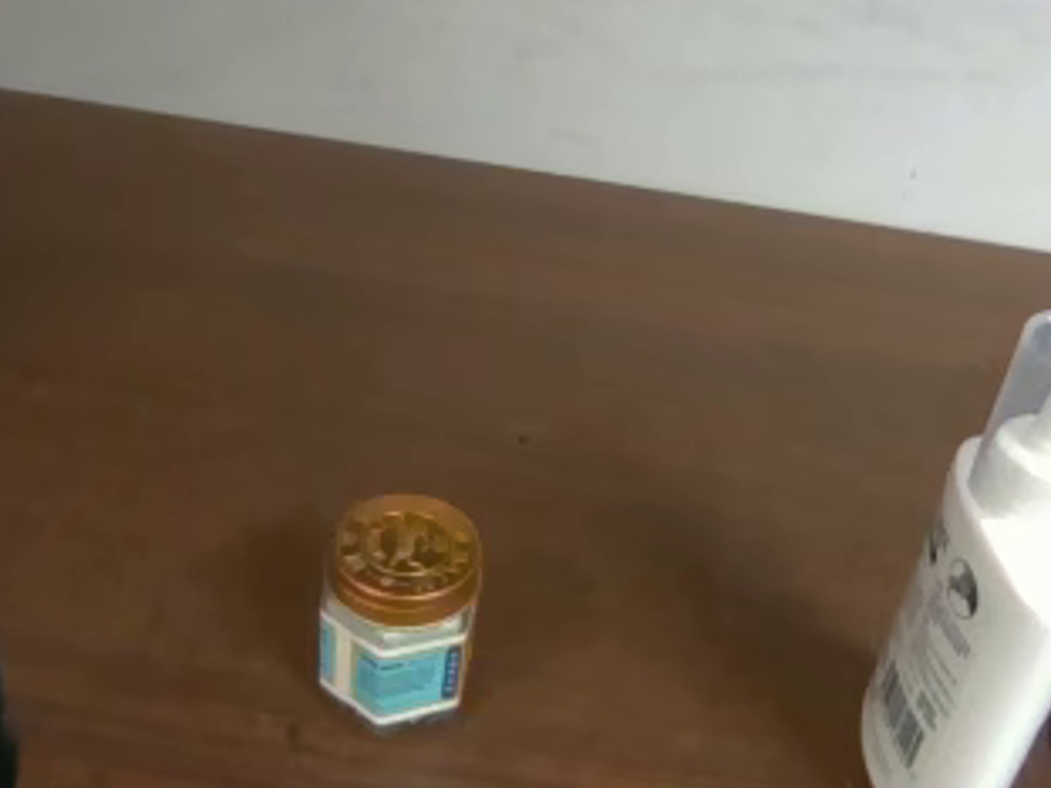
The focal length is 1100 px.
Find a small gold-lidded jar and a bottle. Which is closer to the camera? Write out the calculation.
Small gold-lidded jar: at (405, 553), depth: about 27.8 cm
Bottle: at (1005, 597), depth: about 23.1 cm
Comparison: 23.1 < 27.8
Closer to the camera: bottle
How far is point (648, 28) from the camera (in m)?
0.60
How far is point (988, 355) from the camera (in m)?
0.51
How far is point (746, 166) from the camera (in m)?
0.63
